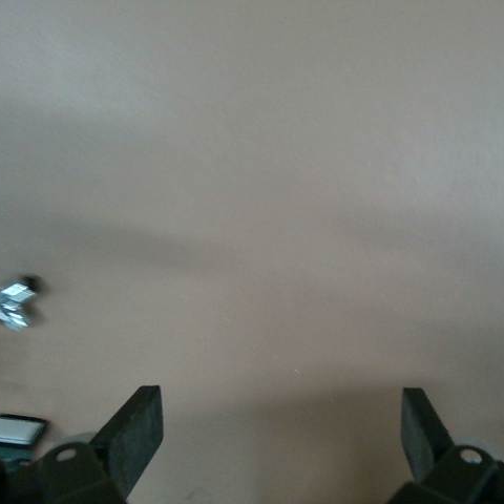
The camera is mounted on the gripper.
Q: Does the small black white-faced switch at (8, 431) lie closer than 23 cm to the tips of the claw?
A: nope
